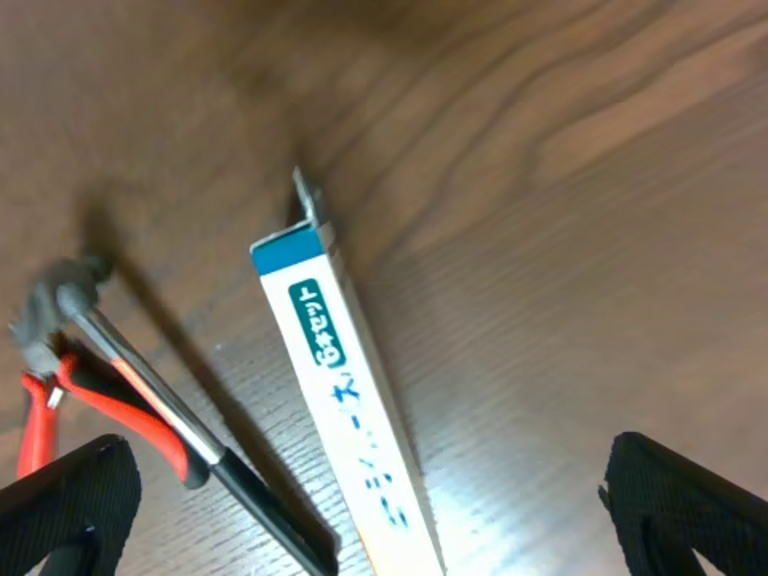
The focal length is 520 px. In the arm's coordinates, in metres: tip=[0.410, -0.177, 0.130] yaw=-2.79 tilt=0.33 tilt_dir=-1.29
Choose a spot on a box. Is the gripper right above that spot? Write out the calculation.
Box: pixel (343, 402)
Spot straight below the gripper: (357, 376)
Gap right in the picture: about -0.004 m
Gap up in the picture: about -0.009 m
Picture right, in the arm's axes = (cos(yaw), sin(yaw)) = (cos(-2.79), sin(-2.79)) = (-0.939, -0.344)
Picture up, in the arm's axes = (-sin(yaw), cos(yaw)) = (0.344, -0.939)
Move = gap right * picture right + gap up * picture up = -0.004 * (-0.939, -0.344) + (-0.009) * (0.344, -0.939) = (0.001, 0.010) m
Goal = tip + move = (0.410, -0.177) + (0.001, 0.010) = (0.411, -0.167) m
Length of the move = sqrt(0.001^2 + 0.010^2) = 0.010 m
Lined up (within 0.02 m)? 0.010 < 0.02, so yes
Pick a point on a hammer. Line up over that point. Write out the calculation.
Hammer: pixel (160, 402)
Spot straight below the gripper: (357, 376)
Gap right in the picture: about -0.080 m
Gap up in the picture: about -0.025 m
Picture right, in the arm's axes = (cos(yaw), sin(yaw)) = (cos(-2.79), sin(-2.79)) = (-0.939, -0.344)
Picture up, in the arm's axes = (-sin(yaw), cos(yaw)) = (0.344, -0.939)
Move = gap right * picture right + gap up * picture up = -0.080 * (-0.939, -0.344) + (-0.025) * (0.344, -0.939) = (0.067, 0.051) m
Goal = tip + move = (0.410, -0.177) + (0.067, 0.051) = (0.477, -0.126) m
Length of the move = sqrt(0.067^2 + 0.051^2) = 0.084 m
Lined up before moving (within 0.02 m)? 0.084 >= 0.02, so no
